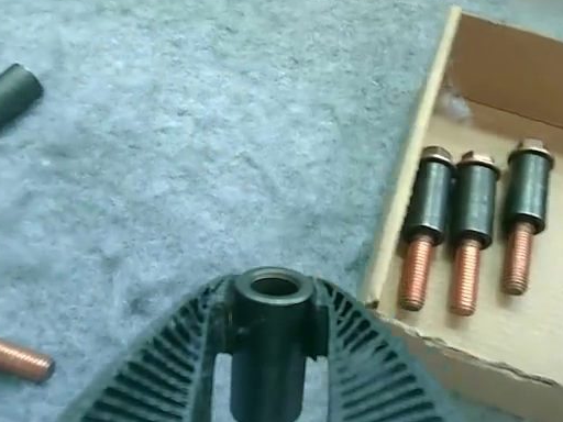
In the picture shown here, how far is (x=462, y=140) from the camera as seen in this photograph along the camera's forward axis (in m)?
0.243

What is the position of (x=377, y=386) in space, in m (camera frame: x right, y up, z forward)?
(0.017, -0.030, 0.086)

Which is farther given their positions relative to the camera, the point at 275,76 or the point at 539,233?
the point at 275,76

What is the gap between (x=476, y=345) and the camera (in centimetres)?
19.1

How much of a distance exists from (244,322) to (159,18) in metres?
0.225

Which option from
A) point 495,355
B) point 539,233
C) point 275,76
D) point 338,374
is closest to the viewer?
point 338,374

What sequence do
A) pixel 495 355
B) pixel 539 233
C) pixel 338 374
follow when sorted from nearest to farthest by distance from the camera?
pixel 338 374, pixel 495 355, pixel 539 233

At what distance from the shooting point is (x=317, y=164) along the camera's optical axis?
0.762 feet

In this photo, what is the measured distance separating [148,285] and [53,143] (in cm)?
8.5

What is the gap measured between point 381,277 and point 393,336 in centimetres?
5.2

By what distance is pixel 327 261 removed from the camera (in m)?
0.208

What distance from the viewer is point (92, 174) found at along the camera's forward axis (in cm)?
22.2

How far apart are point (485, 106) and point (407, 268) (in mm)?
112

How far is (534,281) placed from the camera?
0.674 feet

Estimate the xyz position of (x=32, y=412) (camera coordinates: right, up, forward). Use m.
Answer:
(-0.085, -0.069, 0.174)

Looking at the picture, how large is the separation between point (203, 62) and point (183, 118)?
1.59 inches

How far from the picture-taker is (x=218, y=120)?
24.3 cm

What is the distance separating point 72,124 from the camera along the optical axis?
23.6 cm

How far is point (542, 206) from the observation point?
206 millimetres

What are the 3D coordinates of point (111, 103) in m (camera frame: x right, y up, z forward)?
(-0.083, 0.052, 0.244)

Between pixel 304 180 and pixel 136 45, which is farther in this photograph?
pixel 136 45

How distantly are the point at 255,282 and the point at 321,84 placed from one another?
0.171 meters

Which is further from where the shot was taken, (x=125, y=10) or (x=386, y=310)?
(x=125, y=10)
